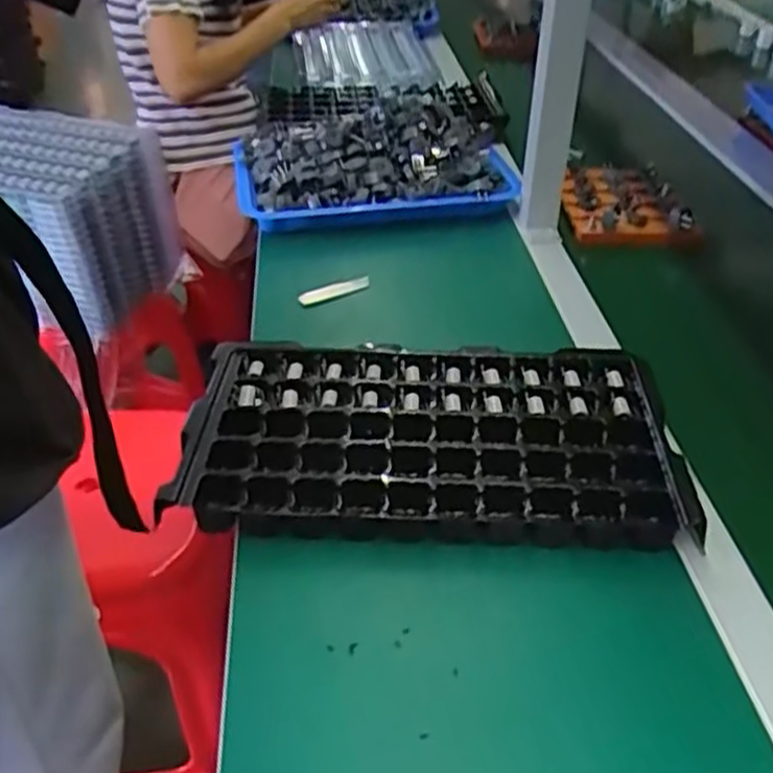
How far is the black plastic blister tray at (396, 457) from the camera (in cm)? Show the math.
Edge pixels: (155, 496), (701, 507)
True size ≈ 41.2 cm
Size in the image = sqrt((701 - 155)^2 + (507 - 496)^2) = 546 px
Focal length ≈ 810 px
Depth = focal length * true size / size in the image = 810 * 41.2 / 546 = 61.1 cm
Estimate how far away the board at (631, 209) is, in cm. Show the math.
Edge pixels: (561, 209), (690, 209)
True size ≈ 15.3 cm
Size in the image = 690 - 561 = 129 px
Depth = focal length * true size / size in the image = 810 * 15.3 / 129 = 96.1 cm
